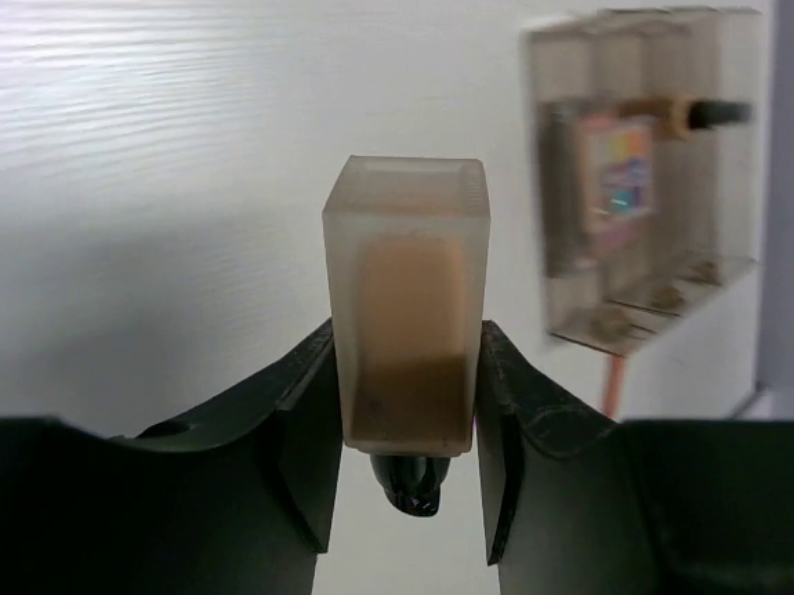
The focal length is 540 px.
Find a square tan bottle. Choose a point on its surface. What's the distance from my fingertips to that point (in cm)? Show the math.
Where the fingertips would meet: pixel (411, 330), depth: about 14.9 cm
Square tan bottle: pixel (406, 221), depth: about 10.0 cm
Forward = object depth - fingertip depth = 10.0 - 14.9 = -4.9 cm
Right of the fingertips: about 0.1 cm
Down from the fingertips: about -2.5 cm
Total distance = sqrt(forward^2 + right^2 + down^2) = sqrt((-4.9)^2 + 0.1^2 + (-2.5)^2) = 5.5 cm
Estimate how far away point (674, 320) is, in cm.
42.4
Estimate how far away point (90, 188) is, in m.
0.218
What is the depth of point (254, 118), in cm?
25.7
